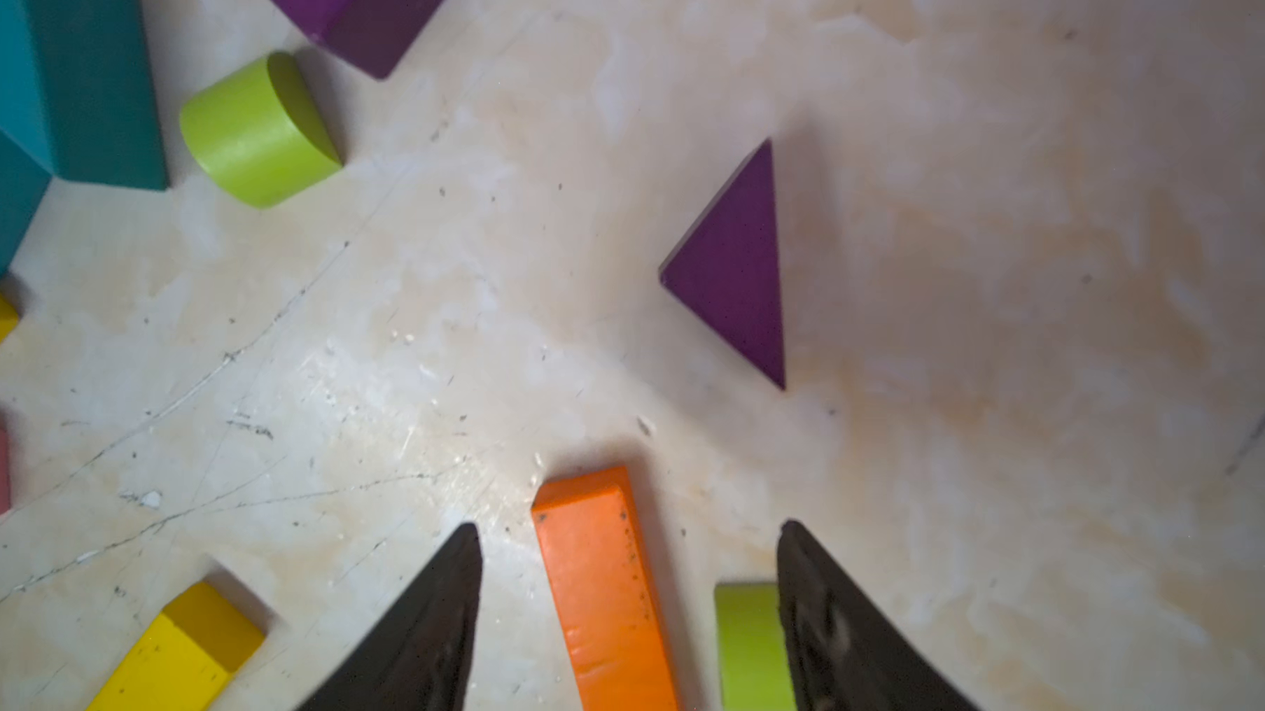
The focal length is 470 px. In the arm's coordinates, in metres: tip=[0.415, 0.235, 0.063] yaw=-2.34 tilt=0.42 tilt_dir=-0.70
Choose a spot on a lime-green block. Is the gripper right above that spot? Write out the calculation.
Lime-green block: pixel (251, 125)
Going straight down, the gripper lands at: (627, 457)
Offset right in the picture ~ -0.104 m
Offset up in the picture ~ 0.091 m
Picture right, in the arm's axes = (cos(yaw), sin(yaw)) = (cos(-2.34), sin(-2.34)) = (-0.696, -0.718)
Picture up, in the arm's axes = (-sin(yaw), cos(yaw)) = (0.718, -0.696)
Move = offset right * picture right + offset up * picture up = -0.104 * (-0.696, -0.718) + 0.091 * (0.718, -0.696) = (0.138, 0.011) m
Target = tip + move = (0.415, 0.235) + (0.138, 0.011) = (0.553, 0.246) m
Length of the move = sqrt(0.138**2 + 0.011**2) = 0.138 m
Lined up (within 0.02 m)? 0.138 >= 0.02, so no
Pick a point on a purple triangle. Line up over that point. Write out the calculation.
Purple triangle: pixel (723, 273)
Going straight down, the gripper lands at: (627, 457)
Offset right in the picture ~ 0.023 m
Offset up in the picture ~ 0.054 m
Picture right, in the arm's axes = (cos(yaw), sin(yaw)) = (cos(-2.34), sin(-2.34)) = (-0.696, -0.718)
Picture up, in the arm's axes = (-sin(yaw), cos(yaw)) = (0.718, -0.696)
Move = offset right * picture right + offset up * picture up = 0.023 * (-0.696, -0.718) + 0.054 * (0.718, -0.696) = (0.023, -0.054) m
Target = tip + move = (0.415, 0.235) + (0.023, -0.054) = (0.438, 0.181) m
Length of the move = sqrt(0.023**2 + (-0.054)**2) = 0.059 m
Lined up before moving (within 0.02 m)? 0.059 >= 0.02, so no
